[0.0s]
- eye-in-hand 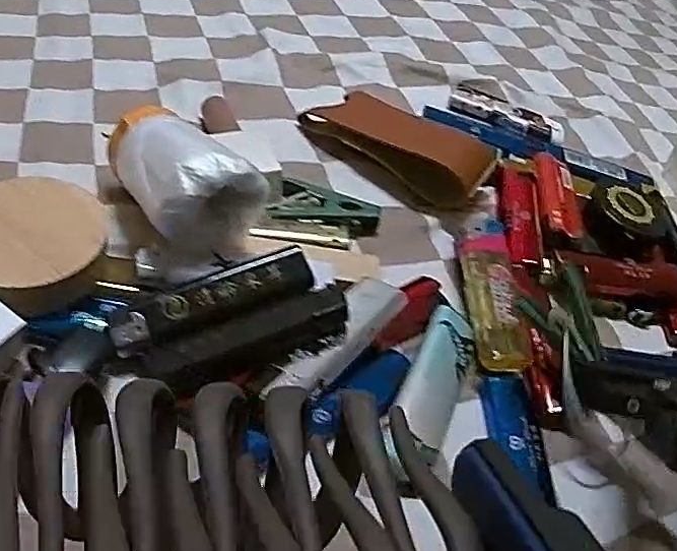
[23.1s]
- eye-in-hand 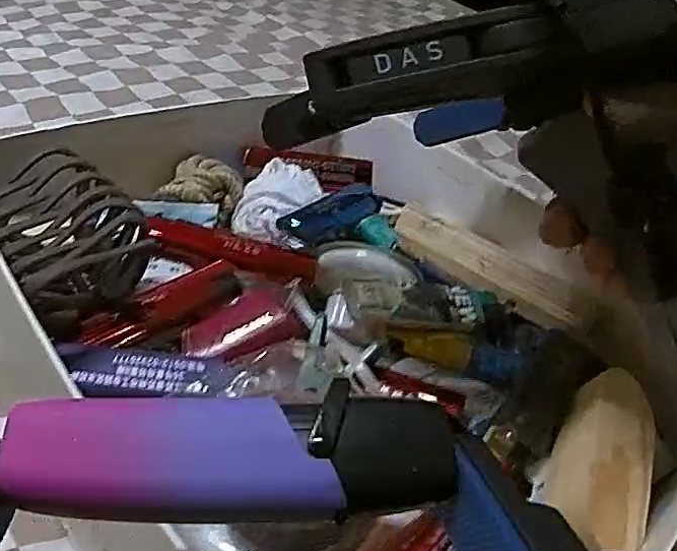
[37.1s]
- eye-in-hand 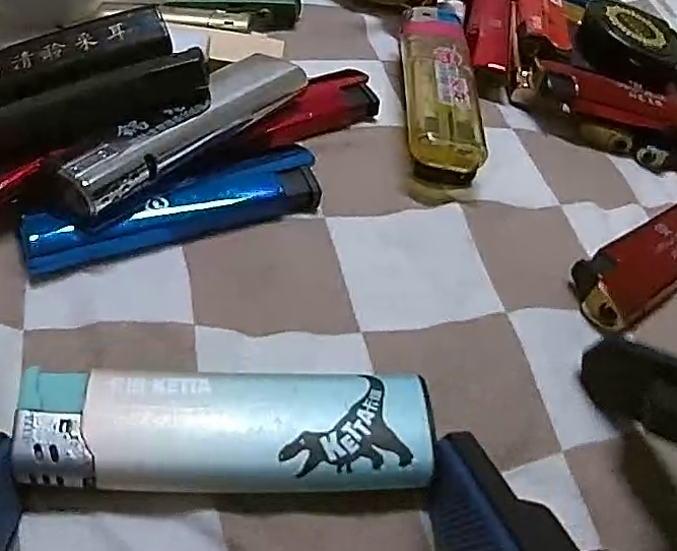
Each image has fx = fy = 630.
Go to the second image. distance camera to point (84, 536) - 20.1 cm
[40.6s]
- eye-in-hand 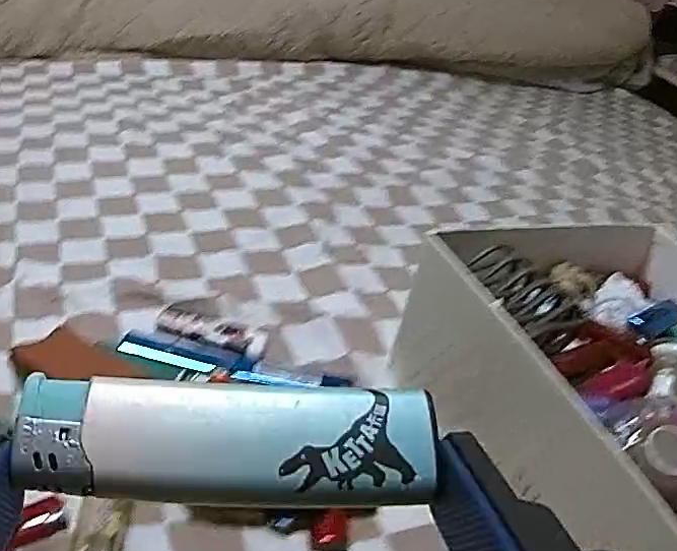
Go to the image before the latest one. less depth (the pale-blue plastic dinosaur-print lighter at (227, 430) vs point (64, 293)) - the pale-blue plastic dinosaur-print lighter at (227, 430)
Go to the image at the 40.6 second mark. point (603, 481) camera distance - 26.2 cm
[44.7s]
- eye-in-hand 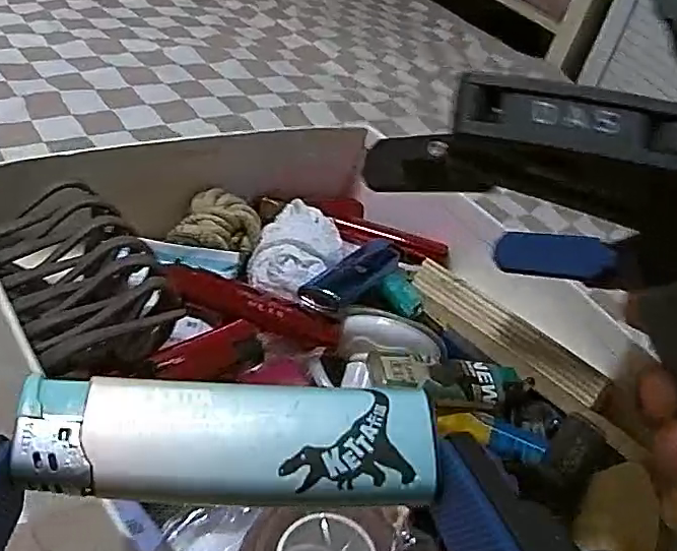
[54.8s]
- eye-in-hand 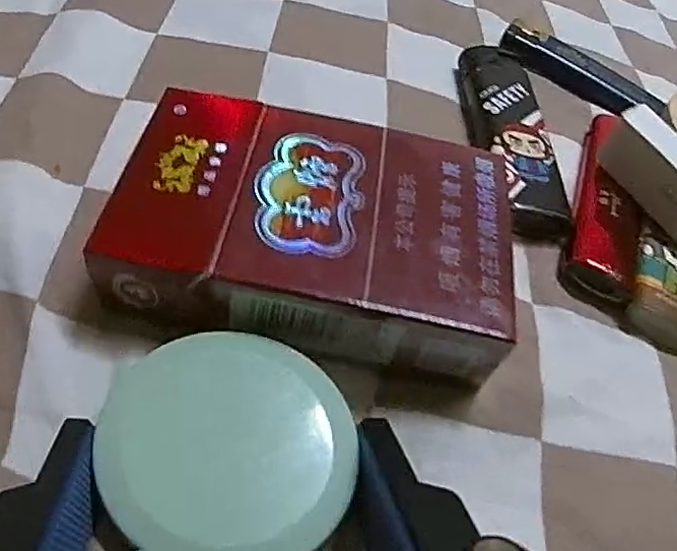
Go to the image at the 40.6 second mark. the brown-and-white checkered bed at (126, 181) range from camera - 60.9 cm
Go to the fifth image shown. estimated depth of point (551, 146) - 14.5 cm
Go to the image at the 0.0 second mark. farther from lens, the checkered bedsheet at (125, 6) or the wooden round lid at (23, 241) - the checkered bedsheet
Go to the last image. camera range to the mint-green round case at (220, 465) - 10.4 cm
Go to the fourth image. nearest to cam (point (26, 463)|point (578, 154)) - point (26, 463)
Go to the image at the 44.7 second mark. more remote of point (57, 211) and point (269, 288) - point (269, 288)
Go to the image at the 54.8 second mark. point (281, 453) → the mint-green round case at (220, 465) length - 1.1 cm
